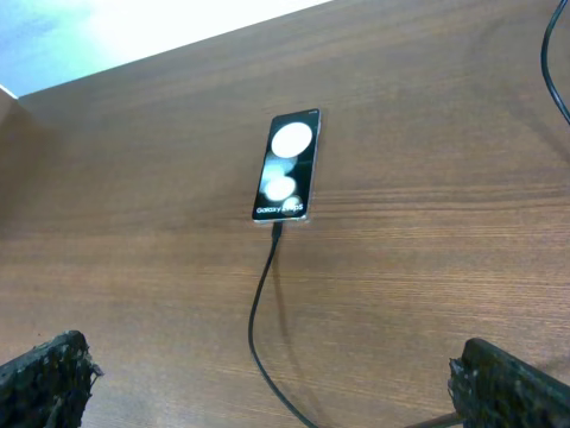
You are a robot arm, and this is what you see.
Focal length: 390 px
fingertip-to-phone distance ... 38.3 cm
